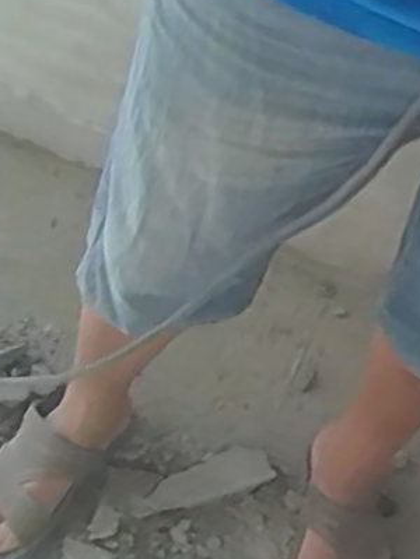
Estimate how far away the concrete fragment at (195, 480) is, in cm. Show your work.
Edge pixels: (131, 514), (267, 458)
True size ~ 17.7 cm
Apparent size = sqrt((267 - 131)**2 + (514 - 458)**2) = 147 px
Focal length ~ 920 px
Depth = focal length * true size / apparent size = 920 * 17.7 / 147 = 110.8 cm
